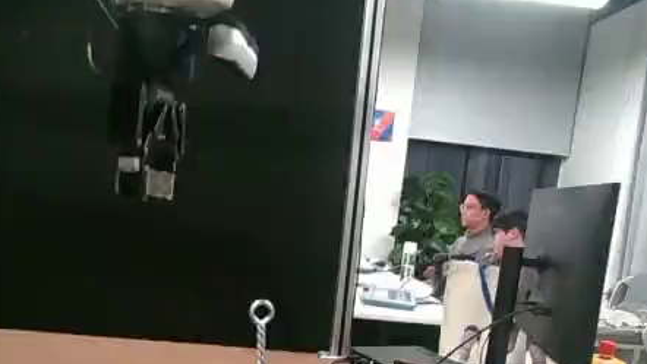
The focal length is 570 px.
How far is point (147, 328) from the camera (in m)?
1.355
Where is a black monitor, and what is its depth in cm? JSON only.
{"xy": [568, 234], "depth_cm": 103.0}
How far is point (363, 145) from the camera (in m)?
1.322
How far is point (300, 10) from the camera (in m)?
1.260
